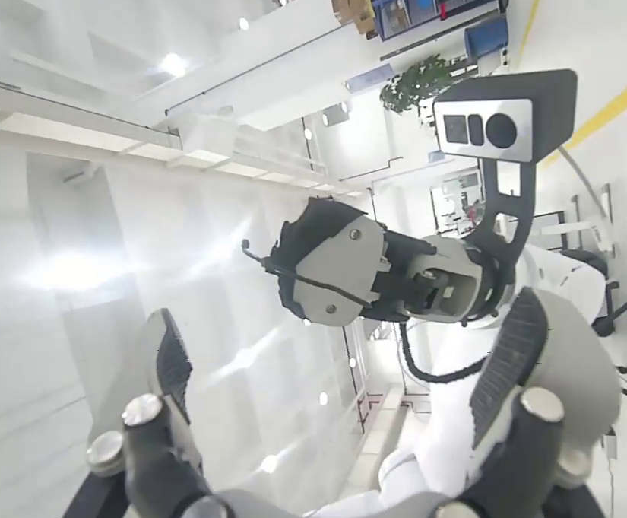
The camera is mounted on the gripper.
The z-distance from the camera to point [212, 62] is 5.827 meters.
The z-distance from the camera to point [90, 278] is 4.163 meters.
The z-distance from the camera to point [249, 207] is 6.203 meters.
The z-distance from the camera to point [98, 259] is 4.256 meters.
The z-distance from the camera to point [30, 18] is 3.930 meters.
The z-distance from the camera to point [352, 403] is 7.248 meters.
